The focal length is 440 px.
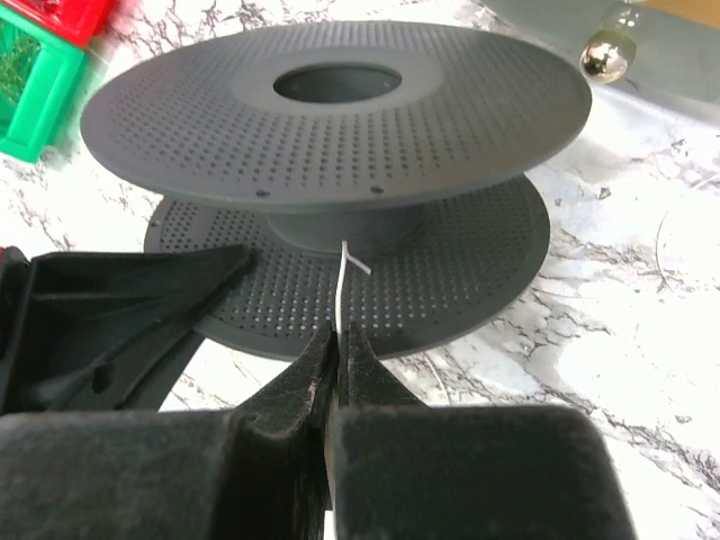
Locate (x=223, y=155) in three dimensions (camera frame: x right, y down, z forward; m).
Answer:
(-0.041, -0.034, 0.129)

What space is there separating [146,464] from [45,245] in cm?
53.6

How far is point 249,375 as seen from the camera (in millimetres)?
367

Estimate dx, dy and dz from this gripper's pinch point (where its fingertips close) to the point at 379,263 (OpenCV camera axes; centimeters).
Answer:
(1.3, -2.3, 3.7)

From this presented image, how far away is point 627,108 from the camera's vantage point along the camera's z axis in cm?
25.3

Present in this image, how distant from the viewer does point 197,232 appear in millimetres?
208

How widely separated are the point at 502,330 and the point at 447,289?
13.2cm

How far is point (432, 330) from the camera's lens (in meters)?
0.16

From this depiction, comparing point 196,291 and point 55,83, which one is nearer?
point 196,291

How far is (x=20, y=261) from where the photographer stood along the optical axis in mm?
160

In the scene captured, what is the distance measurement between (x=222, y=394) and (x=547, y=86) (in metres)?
0.34

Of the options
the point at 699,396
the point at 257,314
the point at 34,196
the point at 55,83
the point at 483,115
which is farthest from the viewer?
the point at 34,196

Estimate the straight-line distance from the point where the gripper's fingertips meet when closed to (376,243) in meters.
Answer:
0.05

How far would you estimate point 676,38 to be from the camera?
7.04 inches

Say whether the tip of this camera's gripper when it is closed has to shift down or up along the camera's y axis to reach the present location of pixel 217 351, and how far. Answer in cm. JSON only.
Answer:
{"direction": "down", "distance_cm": 4.8}

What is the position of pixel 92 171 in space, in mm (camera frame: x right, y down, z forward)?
(-264, -99, 426)

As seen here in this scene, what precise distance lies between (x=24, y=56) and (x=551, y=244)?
1.745ft

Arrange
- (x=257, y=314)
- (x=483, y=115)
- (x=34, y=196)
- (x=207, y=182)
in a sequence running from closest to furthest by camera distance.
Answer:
(x=207, y=182) < (x=483, y=115) < (x=257, y=314) < (x=34, y=196)

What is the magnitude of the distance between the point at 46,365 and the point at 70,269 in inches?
1.63

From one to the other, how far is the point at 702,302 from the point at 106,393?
0.959 ft

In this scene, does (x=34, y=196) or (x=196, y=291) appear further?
(x=34, y=196)

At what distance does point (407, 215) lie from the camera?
0.643 ft

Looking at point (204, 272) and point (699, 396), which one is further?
point (699, 396)

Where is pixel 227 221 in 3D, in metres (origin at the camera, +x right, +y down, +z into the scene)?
(-0.065, -0.025, 0.212)

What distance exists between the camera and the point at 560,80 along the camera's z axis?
0.16m

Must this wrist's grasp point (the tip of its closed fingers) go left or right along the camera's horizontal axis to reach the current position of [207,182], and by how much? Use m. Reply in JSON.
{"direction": "left", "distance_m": 0.036}

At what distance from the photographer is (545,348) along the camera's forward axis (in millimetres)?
278
